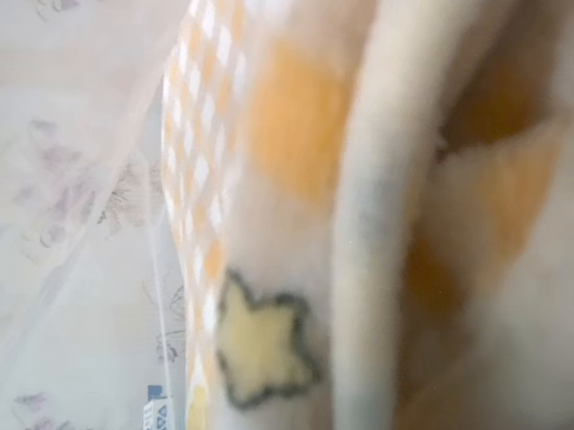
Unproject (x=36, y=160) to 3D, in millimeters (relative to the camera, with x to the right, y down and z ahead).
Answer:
(-230, -48, 513)

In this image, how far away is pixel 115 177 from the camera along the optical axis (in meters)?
0.53

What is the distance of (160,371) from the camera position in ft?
1.73

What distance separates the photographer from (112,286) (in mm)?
522

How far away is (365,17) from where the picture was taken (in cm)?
6.0

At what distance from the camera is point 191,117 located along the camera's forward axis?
0.23 m

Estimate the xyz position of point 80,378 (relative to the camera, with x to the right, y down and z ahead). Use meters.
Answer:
(-0.184, 0.136, 0.503)

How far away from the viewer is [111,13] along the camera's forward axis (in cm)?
55.4

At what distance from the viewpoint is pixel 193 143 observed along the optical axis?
0.23 m

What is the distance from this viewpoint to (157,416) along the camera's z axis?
43.7 cm

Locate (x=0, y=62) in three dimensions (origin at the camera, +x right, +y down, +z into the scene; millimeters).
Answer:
(-264, -133, 513)

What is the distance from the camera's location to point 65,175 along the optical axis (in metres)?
0.52
